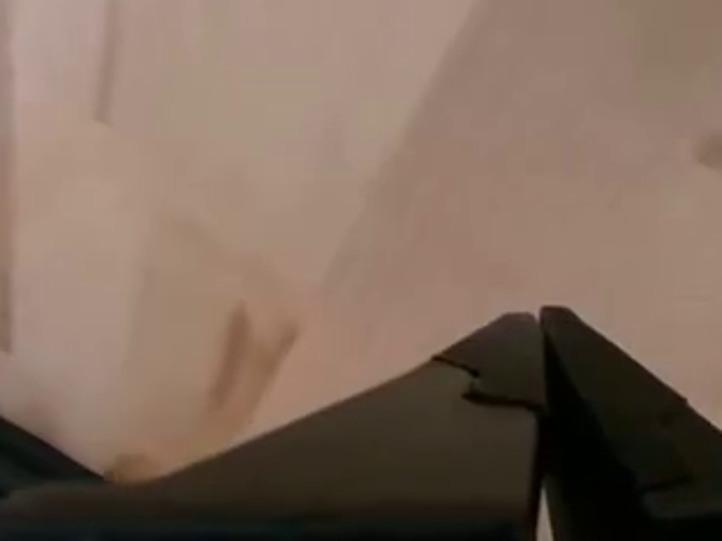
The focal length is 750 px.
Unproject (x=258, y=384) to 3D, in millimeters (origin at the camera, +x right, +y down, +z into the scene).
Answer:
(-31, 35, 238)

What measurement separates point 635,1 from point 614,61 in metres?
0.01

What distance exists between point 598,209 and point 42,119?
142mm

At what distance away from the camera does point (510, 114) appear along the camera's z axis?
0.443 ft

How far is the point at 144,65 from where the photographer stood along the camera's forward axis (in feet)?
0.56

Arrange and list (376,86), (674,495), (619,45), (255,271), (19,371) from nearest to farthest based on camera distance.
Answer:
1. (674,495)
2. (619,45)
3. (376,86)
4. (255,271)
5. (19,371)

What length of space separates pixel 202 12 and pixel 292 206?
1.84 inches

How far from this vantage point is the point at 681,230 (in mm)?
134

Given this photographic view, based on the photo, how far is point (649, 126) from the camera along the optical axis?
0.406 feet

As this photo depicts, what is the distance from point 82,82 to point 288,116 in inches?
2.23

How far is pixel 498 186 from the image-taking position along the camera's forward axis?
0.480 feet

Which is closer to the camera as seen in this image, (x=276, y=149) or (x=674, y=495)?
(x=674, y=495)

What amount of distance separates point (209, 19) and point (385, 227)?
5.7 centimetres

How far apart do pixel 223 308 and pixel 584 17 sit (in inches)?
5.37

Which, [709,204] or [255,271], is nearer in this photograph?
[709,204]

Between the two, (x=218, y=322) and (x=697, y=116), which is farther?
(x=218, y=322)

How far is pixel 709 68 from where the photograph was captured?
11.3 cm

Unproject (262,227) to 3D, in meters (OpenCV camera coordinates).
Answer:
(-0.023, -0.011, 0.185)

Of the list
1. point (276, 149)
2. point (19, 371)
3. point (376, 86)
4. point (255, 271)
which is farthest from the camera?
point (19, 371)

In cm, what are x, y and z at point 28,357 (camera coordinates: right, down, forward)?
(-12.6, 3.3, 30.6)

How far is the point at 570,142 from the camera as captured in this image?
133 millimetres

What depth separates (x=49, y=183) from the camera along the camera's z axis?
21.9 cm

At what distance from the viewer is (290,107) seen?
158 millimetres
